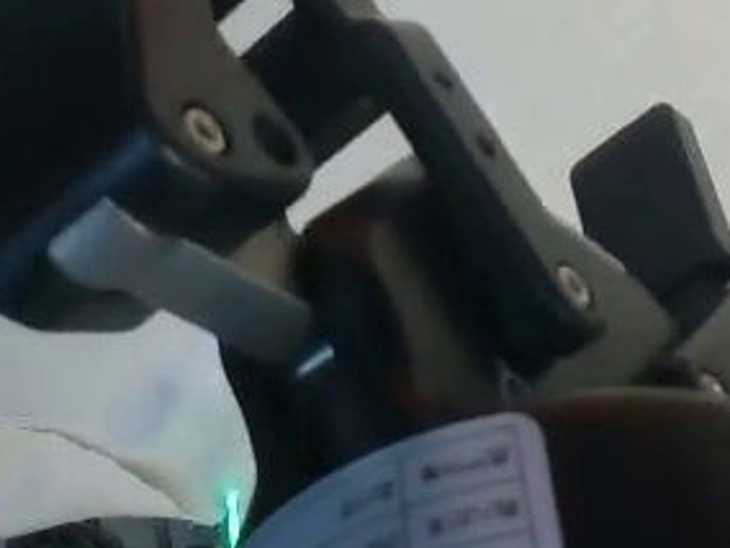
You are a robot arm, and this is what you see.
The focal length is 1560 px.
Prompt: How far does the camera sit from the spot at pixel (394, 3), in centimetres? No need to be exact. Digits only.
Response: 64

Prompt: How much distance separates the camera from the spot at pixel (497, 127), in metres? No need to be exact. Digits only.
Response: 0.69

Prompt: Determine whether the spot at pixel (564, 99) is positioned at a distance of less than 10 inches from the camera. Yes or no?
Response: no

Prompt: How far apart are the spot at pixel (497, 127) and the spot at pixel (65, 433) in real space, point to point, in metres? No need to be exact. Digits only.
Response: 0.31

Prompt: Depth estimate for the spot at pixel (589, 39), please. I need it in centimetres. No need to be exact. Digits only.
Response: 66

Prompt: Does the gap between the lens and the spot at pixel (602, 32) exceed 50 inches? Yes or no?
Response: no

